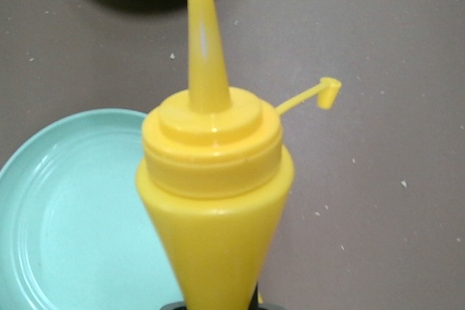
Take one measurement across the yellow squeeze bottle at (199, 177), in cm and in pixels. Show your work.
Actual size ≈ 3.8 cm
Edge pixels: (143, 157), (282, 208)
Size in pixels = √((282 − 143)² + (208 − 157)²) = 148 px
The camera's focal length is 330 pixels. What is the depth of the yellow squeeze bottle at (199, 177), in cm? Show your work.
Depth = focal length × actual size / size in pixels = 330 × 3.8 / 148 = 8.5 cm
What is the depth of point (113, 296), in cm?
27.0
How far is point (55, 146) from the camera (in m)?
0.28
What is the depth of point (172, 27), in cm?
30.9
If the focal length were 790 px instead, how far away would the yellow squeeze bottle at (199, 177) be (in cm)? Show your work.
Depth = focal length × actual size / size in pixels = 790 × 3.8 / 148 = 20.3 cm
